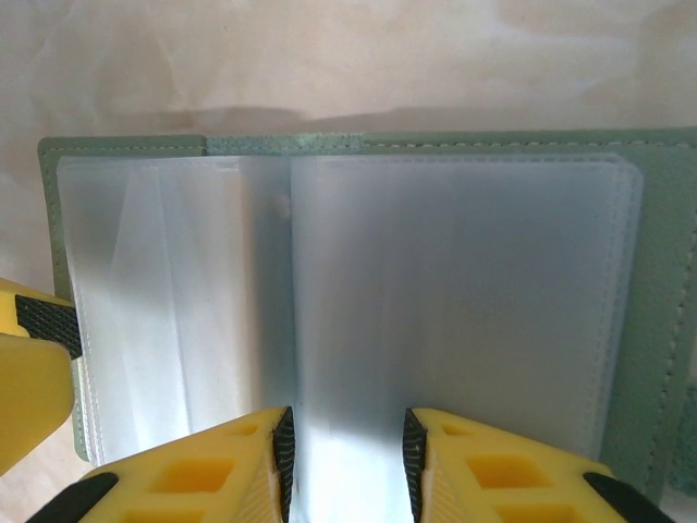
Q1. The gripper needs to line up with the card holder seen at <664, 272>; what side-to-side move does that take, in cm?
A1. Right: 5.3 cm.

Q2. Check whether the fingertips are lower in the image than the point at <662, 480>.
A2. No.

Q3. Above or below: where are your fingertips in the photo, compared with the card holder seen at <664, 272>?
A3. Below.

